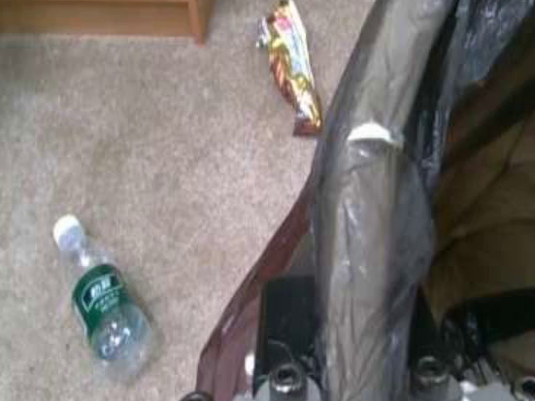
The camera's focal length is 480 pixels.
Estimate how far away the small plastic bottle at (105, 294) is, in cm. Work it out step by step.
True span: about 5.6 cm
Edge pixels: (75, 307), (123, 287)
Span in pixels = sqrt((123 - 75)^2 + (307 - 287)^2) = 52 px
Depth = focal length * true span / span in pixels = 480 * 5.6 / 52 = 51.7 cm
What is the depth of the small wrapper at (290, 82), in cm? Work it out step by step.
True span: about 19.3 cm
Edge pixels: (275, 7), (302, 135)
Span in pixels = sqrt((302 - 275)^2 + (135 - 7)^2) = 131 px
Depth = focal length * true span / span in pixels = 480 * 19.3 / 131 = 70.7 cm
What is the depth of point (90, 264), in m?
0.610
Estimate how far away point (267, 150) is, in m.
0.683
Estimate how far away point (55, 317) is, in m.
0.598
